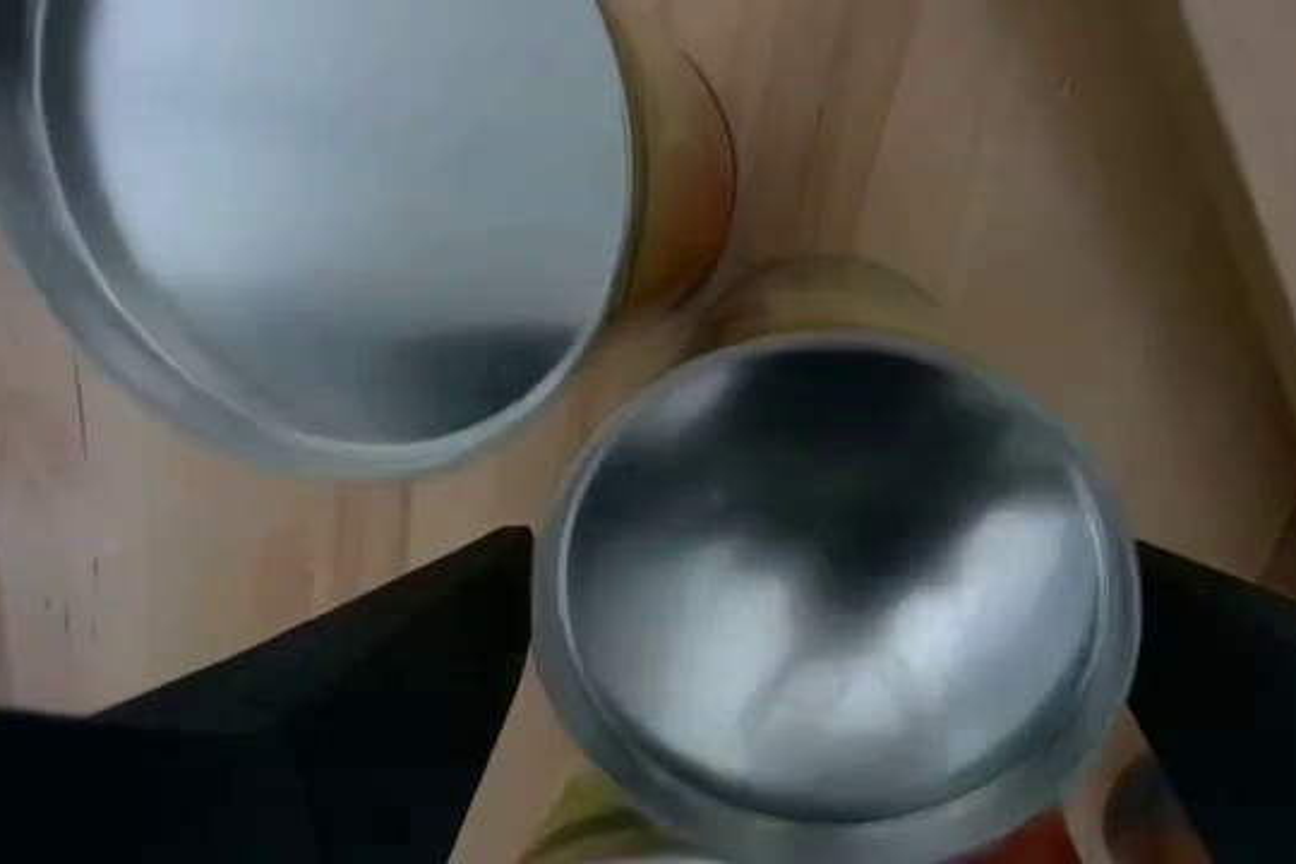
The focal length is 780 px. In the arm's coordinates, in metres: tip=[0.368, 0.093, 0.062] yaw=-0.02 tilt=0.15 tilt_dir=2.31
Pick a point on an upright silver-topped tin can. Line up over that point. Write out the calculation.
Upright silver-topped tin can: pixel (834, 589)
Going straight down, the gripper lands at: (833, 574)
Offset right in the image: about 0.001 m
Offset up in the image: about 0.009 m
Image right, in the arm's axes = (cos(yaw), sin(yaw)) = (cos(-0.02), sin(-0.02)) = (1.000, -0.020)
Image up, in the arm's axes = (-sin(yaw), cos(yaw)) = (0.020, 1.000)
Move = offset right * image right + offset up * image up = 0.001 * (1.000, -0.020) + 0.009 * (0.020, 1.000) = (0.001, 0.009) m
New position = tip + move = (0.368, 0.093) + (0.001, 0.009) = (0.369, 0.102) m
Distance to move = sqrt(0.001^2 + 0.009^2) = 0.009 m
Lined up to begin with (within 0.02 m)? 0.009 < 0.02, so yes
